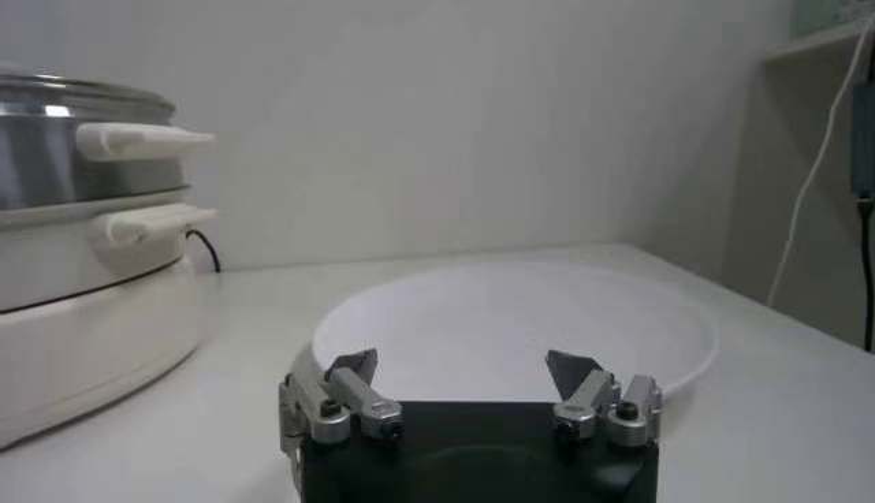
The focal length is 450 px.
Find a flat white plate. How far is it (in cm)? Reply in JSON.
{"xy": [518, 321], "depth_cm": 42.6}
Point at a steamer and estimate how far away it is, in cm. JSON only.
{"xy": [55, 157], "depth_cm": 27.4}
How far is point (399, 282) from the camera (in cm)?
47.0
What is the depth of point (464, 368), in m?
0.34
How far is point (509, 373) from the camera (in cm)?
33.6
